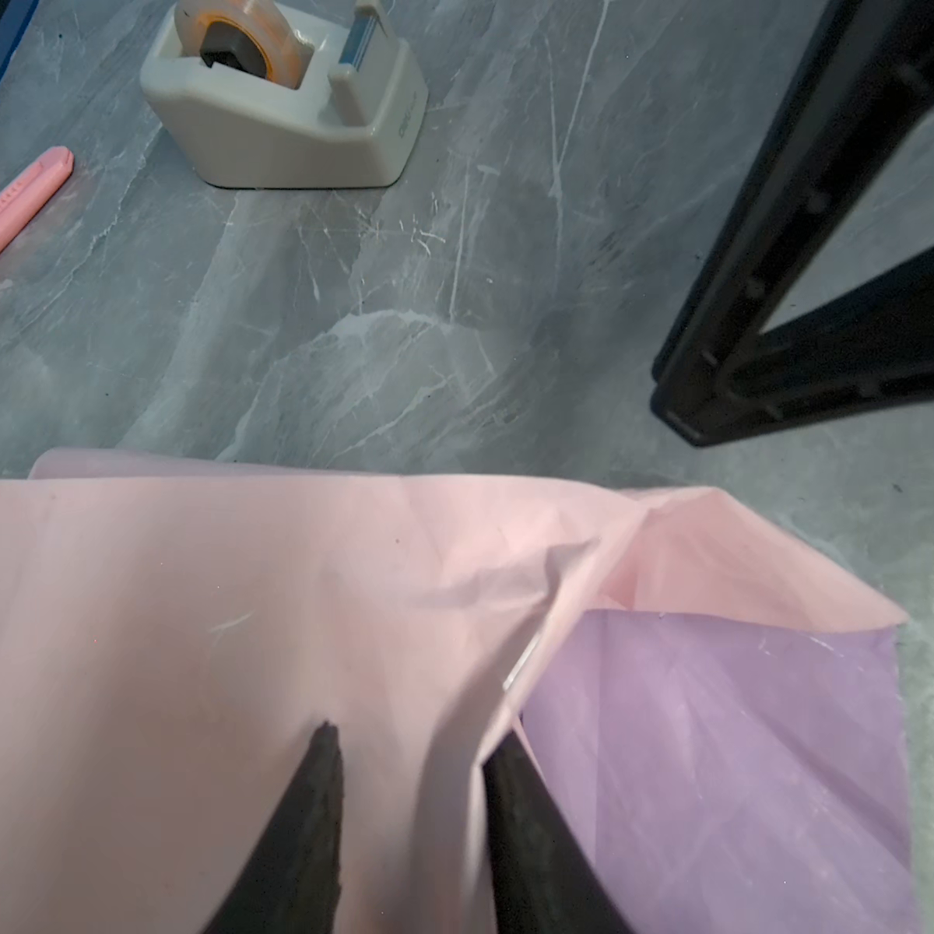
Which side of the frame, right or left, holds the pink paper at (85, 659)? left
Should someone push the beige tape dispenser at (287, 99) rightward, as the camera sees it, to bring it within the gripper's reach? yes
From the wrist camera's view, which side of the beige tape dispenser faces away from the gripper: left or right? left
